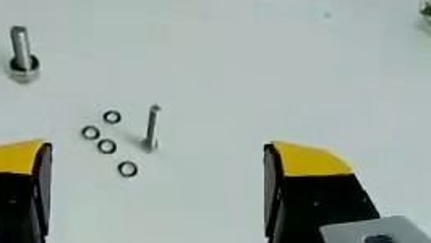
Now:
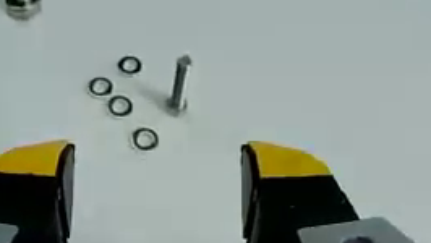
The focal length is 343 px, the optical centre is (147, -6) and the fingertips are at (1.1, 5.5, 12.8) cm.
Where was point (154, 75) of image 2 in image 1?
[131, 124]
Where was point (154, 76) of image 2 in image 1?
[131, 125]
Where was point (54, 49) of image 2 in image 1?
[51, 105]
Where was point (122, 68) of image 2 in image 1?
[106, 119]
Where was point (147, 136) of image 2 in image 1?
[129, 167]
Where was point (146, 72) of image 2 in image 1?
[125, 121]
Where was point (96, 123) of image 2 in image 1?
[88, 158]
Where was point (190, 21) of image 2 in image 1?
[162, 77]
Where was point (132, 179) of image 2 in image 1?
[116, 201]
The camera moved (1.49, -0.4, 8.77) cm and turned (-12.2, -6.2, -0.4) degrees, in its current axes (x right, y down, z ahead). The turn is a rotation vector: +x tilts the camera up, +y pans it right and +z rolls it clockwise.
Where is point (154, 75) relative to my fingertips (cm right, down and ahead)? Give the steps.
Match in image 1: (131, 124)
Lens distortion: too large to triangulate
Depth by eye ≈ 26.1 cm
Right of the camera = (x - centre x) · depth / focal length = (154 - 147) · 26.1 / 343 = 0.5 cm
Down from the camera = (y - centre y) · depth / focal length = (75 - (-6)) · 26.1 / 343 = 6.2 cm
Offset = (right, down, depth) - fingertips = (0.5, 6.2, 26.1) - (1.1, 5.5, 12.8) = (-0.6, 0.7, 13.3) cm
Would the fingertips close on that exact spot? no
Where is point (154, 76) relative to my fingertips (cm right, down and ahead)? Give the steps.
Match in image 1: (131, 125)
Lens distortion: too large to triangulate
Depth by eye ≈ 26.0 cm
Right of the camera ≈ 0.6 cm
Down from the camera ≈ 6.4 cm
Offset = (right, down, depth) - fingertips = (0.6, 6.4, 26.0) - (1.1, 5.5, 12.8) = (-0.5, 0.9, 13.2) cm
Would the fingertips close on that exact spot? no
